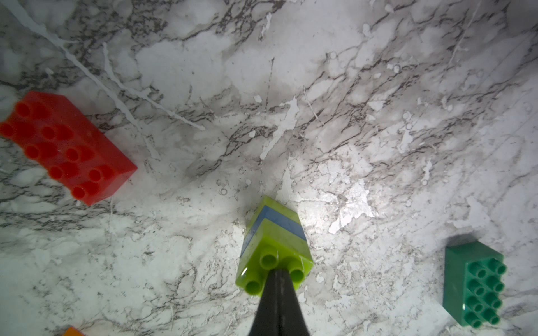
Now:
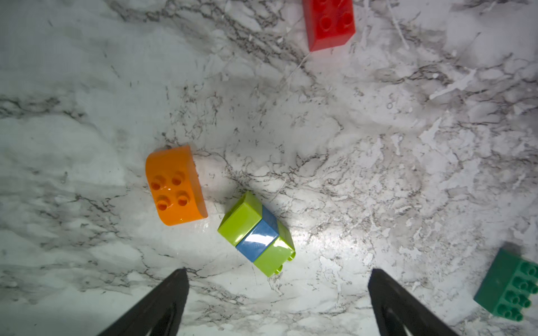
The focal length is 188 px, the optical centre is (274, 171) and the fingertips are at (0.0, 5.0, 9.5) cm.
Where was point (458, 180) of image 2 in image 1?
[350, 212]
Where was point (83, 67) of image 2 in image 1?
out of view
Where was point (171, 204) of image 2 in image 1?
out of view
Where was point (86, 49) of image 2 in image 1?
out of view
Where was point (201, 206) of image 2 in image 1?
out of view
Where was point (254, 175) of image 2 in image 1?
[142, 317]
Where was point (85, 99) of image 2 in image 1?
out of view
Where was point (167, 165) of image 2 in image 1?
out of view
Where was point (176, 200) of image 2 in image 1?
out of view
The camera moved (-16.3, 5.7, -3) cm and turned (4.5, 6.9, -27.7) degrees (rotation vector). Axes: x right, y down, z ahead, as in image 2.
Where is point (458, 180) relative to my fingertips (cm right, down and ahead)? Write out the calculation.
In image 1: (350, 212)
Lens distortion: small
With the camera's turn undone = (350, 212) rotated by (-4.5, -6.9, 27.7) degrees = (297, 251)
Shift in x = 297 - 458 = -161 px
Pixels from centre = 297 - 274 = 23 px
Depth = (focal length * move right - pixels from centre * move ahead) / shift = (188 * (-16.3) - 23 * (-3)) / (-161) = (-3064.4 - (-69)) / (-161) = -2995.4 / (-161) = 18.6 cm
Right of the camera = (x - centre x) * depth / focal length = (458 - 274) * 18.6 / 188 = 18.2 cm
Down from the camera = (y - centre y) * depth / focal length = (180 - 171) * 18.6 / 188 = 0.9 cm
Offset = (right, down, depth) - fingertips = (18.2, 0.9, 18.6) - (0.0, 5.0, 9.5) = (18.2, -4.1, 9.1) cm
Is that point where the fingertips would close? no
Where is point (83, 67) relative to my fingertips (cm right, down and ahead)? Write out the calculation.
In image 1: out of view, so can't triangulate
Depth by eye: about 14.5 cm
Right of the camera: about -14.8 cm
Down from the camera: about -7.5 cm
Offset = (right, down, depth) - fingertips = (-14.8, -7.5, 14.5) - (0.0, 5.0, 9.5) = (-14.8, -12.5, 5.0) cm
Is that point where the fingertips would close? no
